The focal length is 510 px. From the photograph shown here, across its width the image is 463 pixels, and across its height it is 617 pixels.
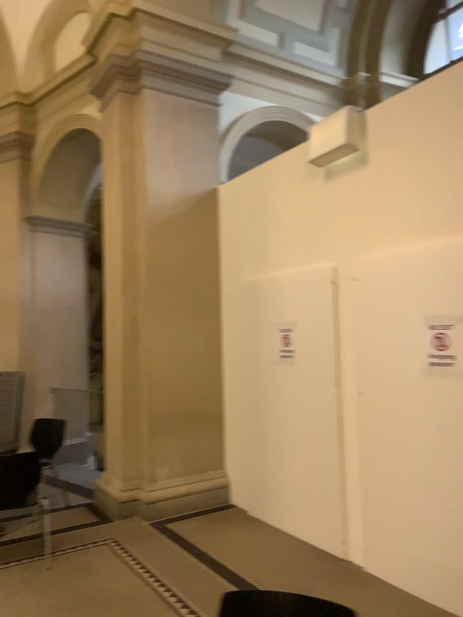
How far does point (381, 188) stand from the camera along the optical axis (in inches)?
135

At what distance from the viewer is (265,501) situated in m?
4.42

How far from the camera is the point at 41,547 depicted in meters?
3.81

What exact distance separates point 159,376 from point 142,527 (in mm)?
1297

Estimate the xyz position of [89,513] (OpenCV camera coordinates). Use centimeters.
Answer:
(-124, 179, 445)

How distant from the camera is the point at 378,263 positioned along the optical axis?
3408 mm

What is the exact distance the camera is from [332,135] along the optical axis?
142 inches

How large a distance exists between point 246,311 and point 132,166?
5.82 ft

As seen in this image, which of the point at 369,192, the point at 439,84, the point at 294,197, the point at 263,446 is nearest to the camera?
the point at 439,84

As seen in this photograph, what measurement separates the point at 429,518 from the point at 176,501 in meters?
2.40

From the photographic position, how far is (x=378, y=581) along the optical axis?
327cm

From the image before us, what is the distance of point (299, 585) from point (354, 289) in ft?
6.43

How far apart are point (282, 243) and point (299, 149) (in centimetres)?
76

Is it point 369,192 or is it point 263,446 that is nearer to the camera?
point 369,192

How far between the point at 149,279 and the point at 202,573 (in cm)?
250

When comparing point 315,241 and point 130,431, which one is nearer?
point 315,241

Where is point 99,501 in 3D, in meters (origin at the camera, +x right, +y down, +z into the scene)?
(-1.17, 1.71, 4.51)

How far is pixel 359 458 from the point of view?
11.5ft

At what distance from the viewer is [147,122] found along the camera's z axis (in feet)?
16.2

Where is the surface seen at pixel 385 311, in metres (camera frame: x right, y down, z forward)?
(0.99, 0.03, 3.33)

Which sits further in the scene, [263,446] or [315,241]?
[263,446]

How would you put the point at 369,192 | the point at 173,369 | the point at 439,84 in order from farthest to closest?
the point at 173,369 → the point at 369,192 → the point at 439,84

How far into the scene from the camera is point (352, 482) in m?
3.56
